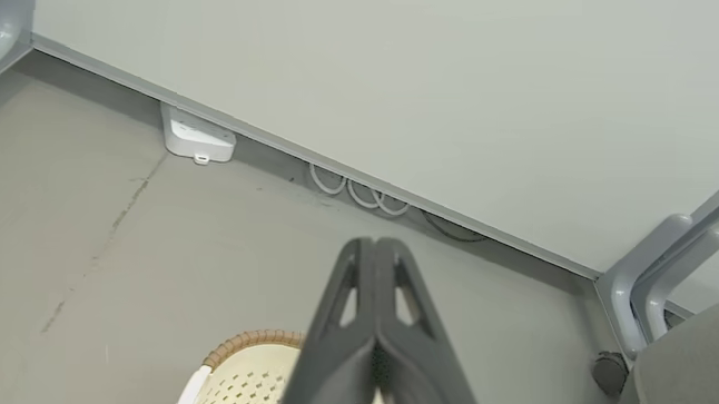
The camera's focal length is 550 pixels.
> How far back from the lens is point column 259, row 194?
Around 783 millimeters
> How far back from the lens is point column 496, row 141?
Around 738 millimeters
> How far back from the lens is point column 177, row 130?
Around 754 millimeters
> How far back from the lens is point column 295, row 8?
Around 642 millimeters
